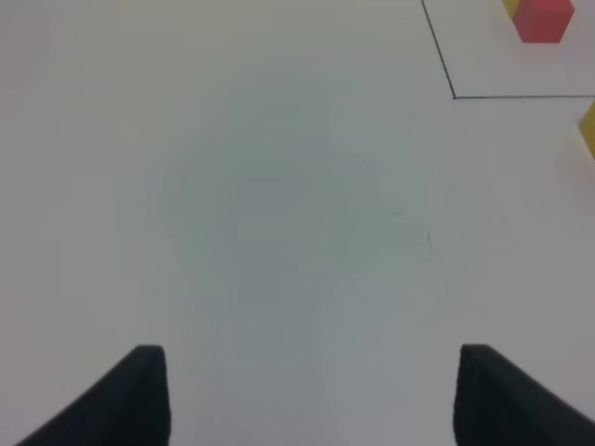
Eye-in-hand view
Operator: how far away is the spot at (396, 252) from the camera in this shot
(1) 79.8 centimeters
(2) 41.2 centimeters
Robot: (2)
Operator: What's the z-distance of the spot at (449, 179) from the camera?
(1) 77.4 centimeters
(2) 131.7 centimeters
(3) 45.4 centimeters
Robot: (3)
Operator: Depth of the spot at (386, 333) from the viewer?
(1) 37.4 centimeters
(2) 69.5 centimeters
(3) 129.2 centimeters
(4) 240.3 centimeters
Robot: (1)
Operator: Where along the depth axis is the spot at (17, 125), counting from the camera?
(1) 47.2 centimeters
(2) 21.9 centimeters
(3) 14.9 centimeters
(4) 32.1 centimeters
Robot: (1)
